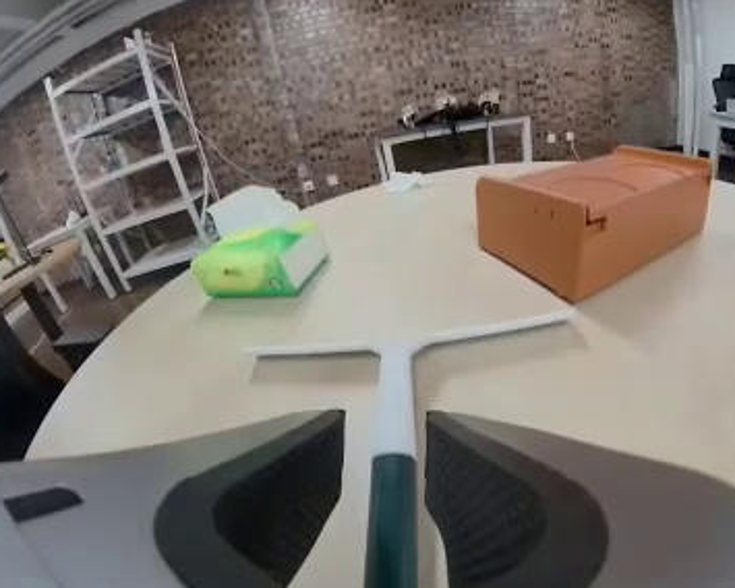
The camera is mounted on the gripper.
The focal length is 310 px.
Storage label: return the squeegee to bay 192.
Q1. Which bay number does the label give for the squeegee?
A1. Bay 192

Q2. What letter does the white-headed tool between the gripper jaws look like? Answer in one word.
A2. T

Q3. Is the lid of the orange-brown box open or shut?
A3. Shut

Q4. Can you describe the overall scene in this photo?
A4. A gripper with dark padded jaws is over a pale table, with a T-shaped tool that has a white head and a dark green handle between them. A green pack of tissues and an orange-brown box also sit on the table. Behind it are a brick wall, a white metal shelving unit and another table with equipment on it.

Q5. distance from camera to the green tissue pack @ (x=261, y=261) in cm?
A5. Roughly 31.4cm.

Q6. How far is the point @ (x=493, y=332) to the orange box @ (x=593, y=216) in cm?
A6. approx 10.8cm

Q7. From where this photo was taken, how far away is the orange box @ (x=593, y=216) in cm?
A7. The camera is 17.9cm from the orange box @ (x=593, y=216).

